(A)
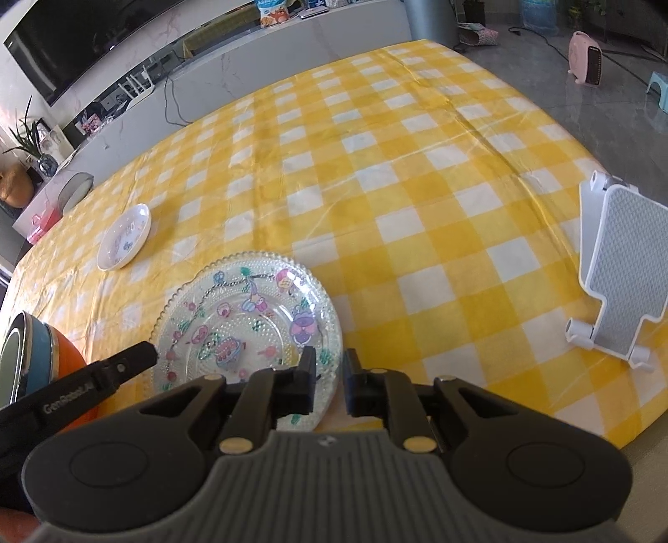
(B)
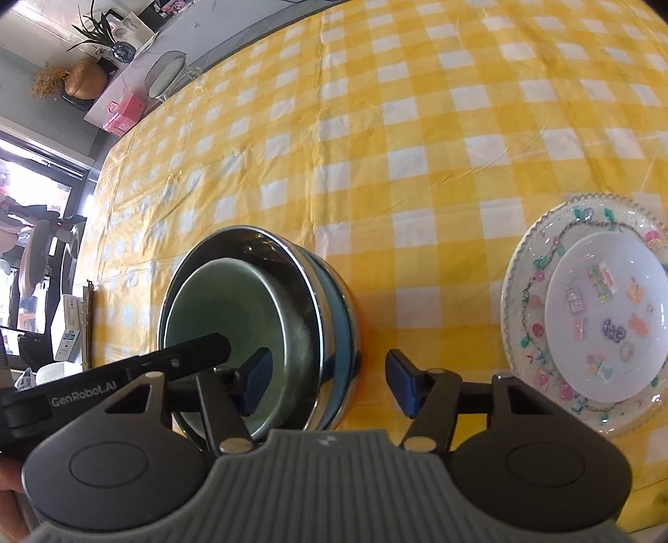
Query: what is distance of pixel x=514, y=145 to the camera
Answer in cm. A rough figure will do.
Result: I'd say 19 cm.
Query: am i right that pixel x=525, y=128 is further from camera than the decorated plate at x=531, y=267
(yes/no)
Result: yes
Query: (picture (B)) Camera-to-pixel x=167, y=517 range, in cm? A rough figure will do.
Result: Around 3 cm.
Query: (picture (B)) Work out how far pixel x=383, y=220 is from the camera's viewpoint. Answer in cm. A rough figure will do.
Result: Roughly 22 cm.
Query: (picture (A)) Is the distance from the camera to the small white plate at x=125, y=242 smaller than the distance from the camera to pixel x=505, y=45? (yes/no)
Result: yes
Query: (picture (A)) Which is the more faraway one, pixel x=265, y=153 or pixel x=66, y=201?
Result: Looks like pixel x=66, y=201.
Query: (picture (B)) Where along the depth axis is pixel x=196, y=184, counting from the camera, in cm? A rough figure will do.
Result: It's 35 cm away.
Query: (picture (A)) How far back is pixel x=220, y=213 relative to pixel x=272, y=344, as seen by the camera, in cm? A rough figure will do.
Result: 11 cm farther.
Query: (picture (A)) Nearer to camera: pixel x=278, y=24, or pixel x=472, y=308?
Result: It's pixel x=472, y=308.
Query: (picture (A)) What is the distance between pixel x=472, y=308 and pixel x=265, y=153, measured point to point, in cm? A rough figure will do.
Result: Roughly 26 cm.
